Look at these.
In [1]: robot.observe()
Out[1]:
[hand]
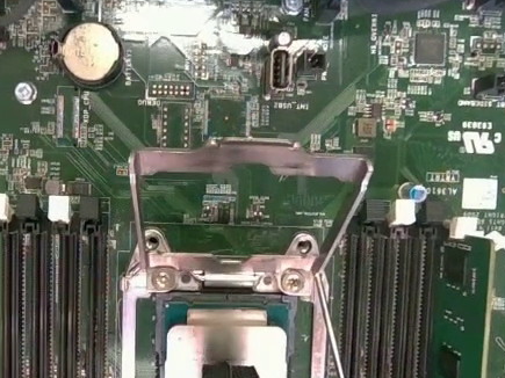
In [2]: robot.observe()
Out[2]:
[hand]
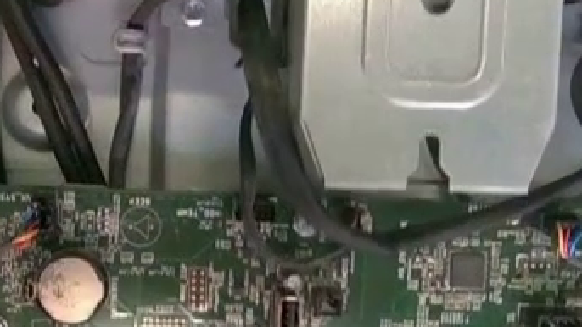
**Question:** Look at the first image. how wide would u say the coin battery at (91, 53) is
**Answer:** 2.4 cm.

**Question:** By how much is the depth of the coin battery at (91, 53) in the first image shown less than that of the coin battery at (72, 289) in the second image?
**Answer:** 4.3 cm.

